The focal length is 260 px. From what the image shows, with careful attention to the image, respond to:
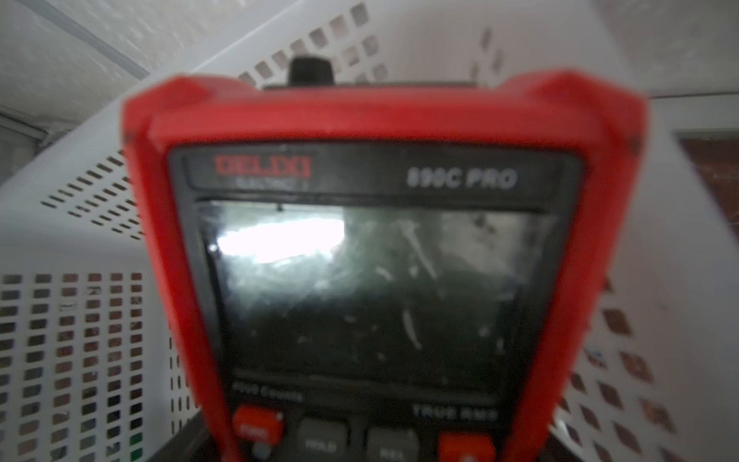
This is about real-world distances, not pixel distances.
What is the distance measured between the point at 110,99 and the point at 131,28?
0.160m

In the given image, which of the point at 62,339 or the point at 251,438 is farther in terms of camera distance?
the point at 62,339

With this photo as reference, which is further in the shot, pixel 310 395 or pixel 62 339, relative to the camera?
pixel 62 339

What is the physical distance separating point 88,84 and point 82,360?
261 mm

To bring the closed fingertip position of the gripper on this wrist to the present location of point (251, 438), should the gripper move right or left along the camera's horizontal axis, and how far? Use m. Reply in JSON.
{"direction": "left", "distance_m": 0.025}

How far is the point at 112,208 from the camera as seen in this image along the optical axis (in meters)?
0.197

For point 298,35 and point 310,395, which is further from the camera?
point 298,35

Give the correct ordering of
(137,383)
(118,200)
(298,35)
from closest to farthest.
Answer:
(298,35), (118,200), (137,383)

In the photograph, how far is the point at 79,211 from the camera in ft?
0.631

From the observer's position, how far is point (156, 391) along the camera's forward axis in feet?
0.800

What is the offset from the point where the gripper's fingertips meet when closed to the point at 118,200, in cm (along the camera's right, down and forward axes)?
(-17.9, -7.2, 9.6)

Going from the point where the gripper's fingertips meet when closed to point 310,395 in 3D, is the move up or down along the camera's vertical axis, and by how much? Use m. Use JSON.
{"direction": "up", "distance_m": 0.019}

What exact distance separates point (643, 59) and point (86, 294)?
414mm

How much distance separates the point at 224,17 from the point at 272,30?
0.300 feet

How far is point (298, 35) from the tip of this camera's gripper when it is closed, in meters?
0.137

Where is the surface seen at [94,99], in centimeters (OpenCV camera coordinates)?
(-31.4, -14.7, 30.6)

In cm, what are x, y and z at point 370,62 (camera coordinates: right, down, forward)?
(0.5, -7.7, 12.7)

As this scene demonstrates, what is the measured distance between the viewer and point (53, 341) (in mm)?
195

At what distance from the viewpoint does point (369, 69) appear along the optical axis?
131 millimetres

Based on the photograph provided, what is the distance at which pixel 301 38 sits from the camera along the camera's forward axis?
0.117 metres

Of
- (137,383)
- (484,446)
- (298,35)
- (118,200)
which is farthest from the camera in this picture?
(137,383)

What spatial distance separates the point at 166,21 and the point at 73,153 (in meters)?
0.103

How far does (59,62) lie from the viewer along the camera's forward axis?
0.818 ft

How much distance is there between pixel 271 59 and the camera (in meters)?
0.126

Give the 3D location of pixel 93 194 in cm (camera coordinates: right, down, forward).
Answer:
(-18.7, -2.5, 18.2)

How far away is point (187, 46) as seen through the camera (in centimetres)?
19.9
